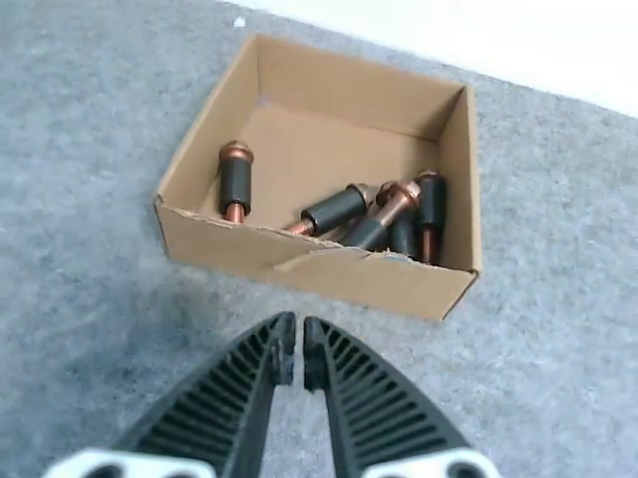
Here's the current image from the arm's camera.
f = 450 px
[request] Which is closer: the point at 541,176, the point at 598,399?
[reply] Pretty sure it's the point at 598,399.
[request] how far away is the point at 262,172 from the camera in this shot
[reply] Somewhere near 29.2 cm.
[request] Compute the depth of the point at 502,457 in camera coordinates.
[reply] Its depth is about 20.7 cm.
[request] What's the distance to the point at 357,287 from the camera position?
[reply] Estimated at 23.0 cm.
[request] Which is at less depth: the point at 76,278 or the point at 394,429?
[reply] the point at 394,429
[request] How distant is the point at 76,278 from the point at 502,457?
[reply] Somewhere around 22.4 cm.
